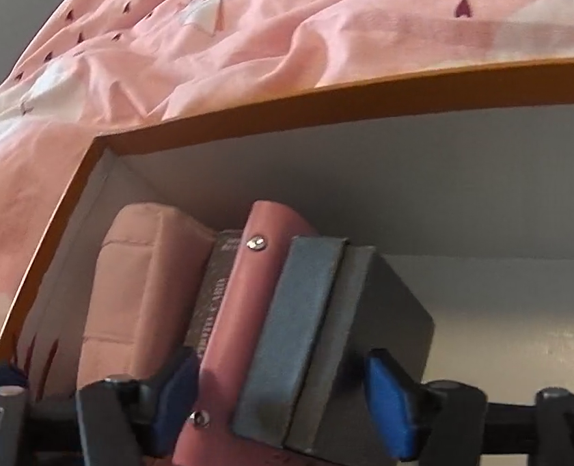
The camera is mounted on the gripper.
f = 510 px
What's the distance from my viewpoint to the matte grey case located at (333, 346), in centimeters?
16.0 cm from the camera.
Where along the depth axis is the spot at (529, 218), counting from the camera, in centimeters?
Looks like 18.0 cm.
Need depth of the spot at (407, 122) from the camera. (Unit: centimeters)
I'd estimate 15.4 cm.
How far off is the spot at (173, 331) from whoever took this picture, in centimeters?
20.6 cm.
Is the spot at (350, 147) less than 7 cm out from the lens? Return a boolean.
false
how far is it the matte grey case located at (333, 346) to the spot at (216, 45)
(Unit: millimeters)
Straight line: 316 mm.
